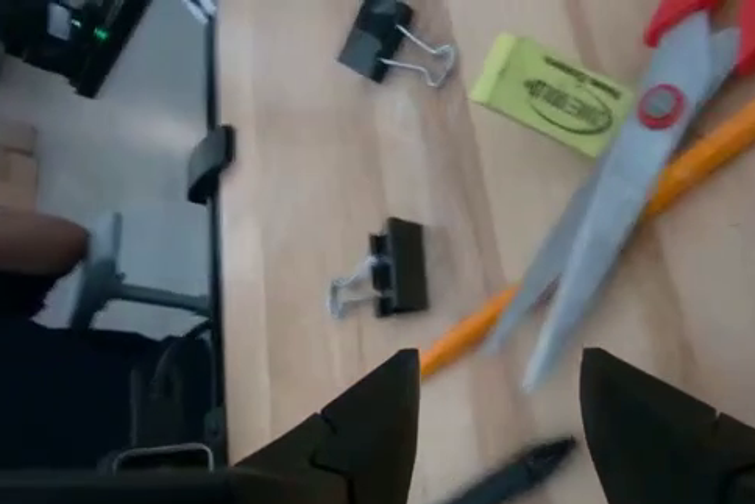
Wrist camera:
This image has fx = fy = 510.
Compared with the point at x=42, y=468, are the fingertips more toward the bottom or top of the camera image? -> top
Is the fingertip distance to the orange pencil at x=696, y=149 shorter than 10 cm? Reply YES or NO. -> YES
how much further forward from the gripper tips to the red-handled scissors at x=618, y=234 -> 2.9 cm
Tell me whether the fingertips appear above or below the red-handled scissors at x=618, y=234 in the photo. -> below
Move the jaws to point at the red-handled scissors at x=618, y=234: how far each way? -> right 3.3 cm, then up 2.2 cm
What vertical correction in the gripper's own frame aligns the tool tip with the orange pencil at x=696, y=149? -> up 4.4 cm
